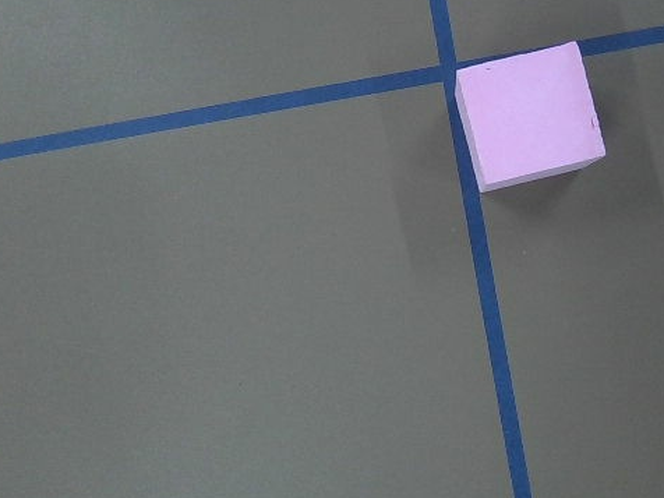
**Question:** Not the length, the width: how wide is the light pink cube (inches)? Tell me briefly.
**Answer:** Somewhere near 2.6 inches.

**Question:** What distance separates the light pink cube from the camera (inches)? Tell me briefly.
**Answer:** 12.8 inches from the camera.

